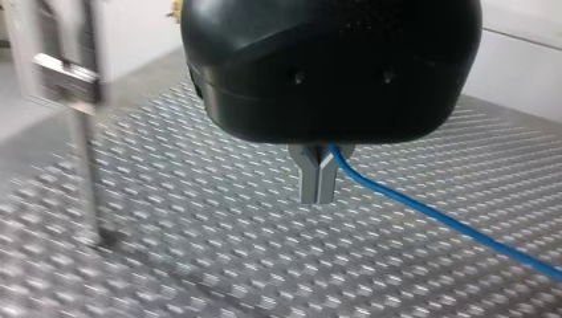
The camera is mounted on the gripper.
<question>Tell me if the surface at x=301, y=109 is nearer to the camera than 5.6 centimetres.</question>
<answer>No</answer>
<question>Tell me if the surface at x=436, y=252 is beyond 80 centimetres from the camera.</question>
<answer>No</answer>
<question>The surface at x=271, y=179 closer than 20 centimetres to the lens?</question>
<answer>No</answer>
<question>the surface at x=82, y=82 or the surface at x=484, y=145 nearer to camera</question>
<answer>The surface at x=82, y=82 is closer to the camera.</answer>
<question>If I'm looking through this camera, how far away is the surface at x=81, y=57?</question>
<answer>I'd estimate 20.1 centimetres.</answer>
